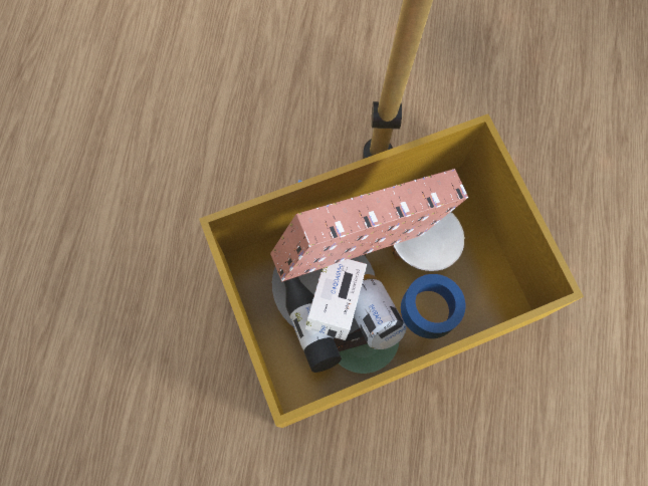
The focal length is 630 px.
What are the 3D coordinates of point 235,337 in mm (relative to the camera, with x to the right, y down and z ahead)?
(-186, 199, 1326)

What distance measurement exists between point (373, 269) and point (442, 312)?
0.18 meters

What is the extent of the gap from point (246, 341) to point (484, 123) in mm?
628

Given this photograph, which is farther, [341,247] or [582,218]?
[582,218]

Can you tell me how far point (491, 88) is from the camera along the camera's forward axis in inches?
59.52

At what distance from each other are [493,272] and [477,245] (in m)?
0.07

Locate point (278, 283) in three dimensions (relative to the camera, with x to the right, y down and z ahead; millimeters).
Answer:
(-91, 82, 1270)

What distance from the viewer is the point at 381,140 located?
1329mm

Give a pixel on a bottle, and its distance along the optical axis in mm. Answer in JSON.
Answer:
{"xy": [309, 339], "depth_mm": 1159}

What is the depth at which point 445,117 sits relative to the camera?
58.52 inches

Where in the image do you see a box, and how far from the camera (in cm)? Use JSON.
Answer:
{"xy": [365, 223], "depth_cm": 99.2}

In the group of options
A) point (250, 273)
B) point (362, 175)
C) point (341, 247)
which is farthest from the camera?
point (250, 273)

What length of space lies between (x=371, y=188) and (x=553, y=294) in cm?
42.9

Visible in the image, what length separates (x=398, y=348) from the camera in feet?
4.33

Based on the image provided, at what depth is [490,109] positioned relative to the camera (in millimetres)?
1495

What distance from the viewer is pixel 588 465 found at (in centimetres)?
125.8

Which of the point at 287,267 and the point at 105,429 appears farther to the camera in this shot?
the point at 105,429

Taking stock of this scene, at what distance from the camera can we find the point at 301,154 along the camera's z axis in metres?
1.45

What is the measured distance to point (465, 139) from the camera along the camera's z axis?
1289 millimetres
